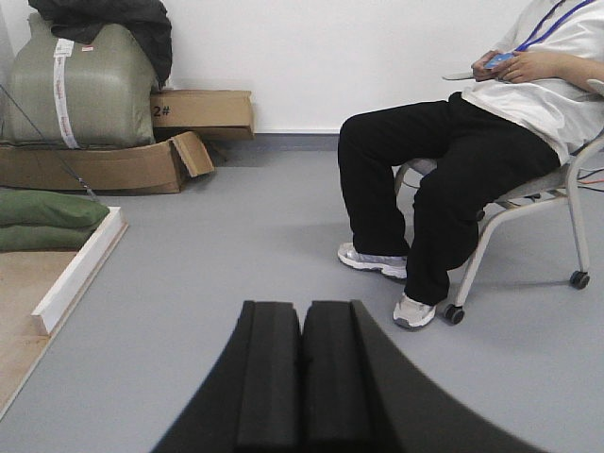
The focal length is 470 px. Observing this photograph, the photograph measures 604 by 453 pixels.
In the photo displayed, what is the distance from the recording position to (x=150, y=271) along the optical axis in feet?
5.470

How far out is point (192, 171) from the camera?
7.072 feet

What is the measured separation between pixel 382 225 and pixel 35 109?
1.523 metres

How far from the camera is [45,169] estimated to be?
2122 millimetres

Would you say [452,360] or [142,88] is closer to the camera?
[452,360]

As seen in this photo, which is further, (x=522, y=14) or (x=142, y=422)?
(x=522, y=14)

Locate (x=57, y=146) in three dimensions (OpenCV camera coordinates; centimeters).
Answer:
(-105.2, -28.6, 204.5)

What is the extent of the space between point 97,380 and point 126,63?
4.579ft

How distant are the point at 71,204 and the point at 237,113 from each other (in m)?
0.894

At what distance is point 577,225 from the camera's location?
143.4 cm

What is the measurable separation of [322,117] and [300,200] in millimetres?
646

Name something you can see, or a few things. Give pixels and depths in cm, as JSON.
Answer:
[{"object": "seated person", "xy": [454, 161], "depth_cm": 119.8}, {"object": "wheeled chair", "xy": [557, 197], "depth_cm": 136.2}]

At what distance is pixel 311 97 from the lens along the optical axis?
251.1cm

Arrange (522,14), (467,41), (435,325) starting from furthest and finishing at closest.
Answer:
(467,41) > (522,14) > (435,325)

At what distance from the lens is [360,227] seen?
160.9 cm

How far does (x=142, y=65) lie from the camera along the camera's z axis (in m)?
2.163

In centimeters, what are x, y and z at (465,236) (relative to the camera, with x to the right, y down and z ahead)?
(41.8, 6.0, 118.6)

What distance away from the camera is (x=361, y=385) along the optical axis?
93 mm
